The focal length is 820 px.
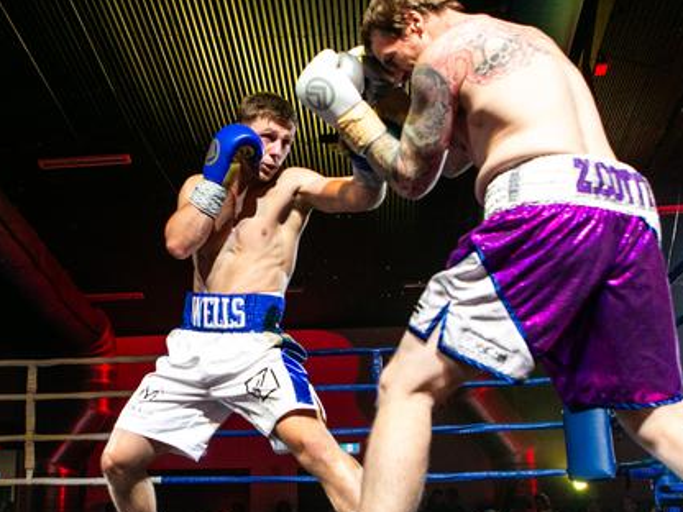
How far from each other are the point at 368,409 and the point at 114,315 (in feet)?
10.4

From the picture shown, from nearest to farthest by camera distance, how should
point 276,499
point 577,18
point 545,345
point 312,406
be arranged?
point 545,345, point 312,406, point 577,18, point 276,499

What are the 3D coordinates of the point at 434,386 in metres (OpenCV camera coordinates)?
(0.15, 0.20, 1.28)

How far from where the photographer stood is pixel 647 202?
1349mm

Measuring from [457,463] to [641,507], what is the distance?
2343 mm

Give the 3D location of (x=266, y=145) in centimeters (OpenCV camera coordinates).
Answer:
(-22, -32, 237)

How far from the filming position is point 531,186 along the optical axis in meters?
1.30

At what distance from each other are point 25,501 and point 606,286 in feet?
27.7

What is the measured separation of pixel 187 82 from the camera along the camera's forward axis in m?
5.47

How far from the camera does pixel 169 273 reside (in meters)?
8.60

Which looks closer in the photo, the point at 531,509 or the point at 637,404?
the point at 637,404

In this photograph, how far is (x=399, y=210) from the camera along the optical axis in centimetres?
740

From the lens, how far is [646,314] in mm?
1264

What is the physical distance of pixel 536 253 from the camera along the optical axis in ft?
4.12

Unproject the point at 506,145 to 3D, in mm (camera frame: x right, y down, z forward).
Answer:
(274, -184, 1353)

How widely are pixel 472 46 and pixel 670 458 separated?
2.42 feet

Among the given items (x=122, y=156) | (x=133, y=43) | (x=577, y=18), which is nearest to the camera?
(x=577, y=18)

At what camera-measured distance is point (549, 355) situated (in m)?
1.30

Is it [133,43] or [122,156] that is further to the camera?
[122,156]

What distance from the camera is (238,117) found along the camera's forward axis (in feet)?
7.88

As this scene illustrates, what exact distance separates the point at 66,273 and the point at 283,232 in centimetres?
637

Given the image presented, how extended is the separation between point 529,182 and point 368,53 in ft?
1.77
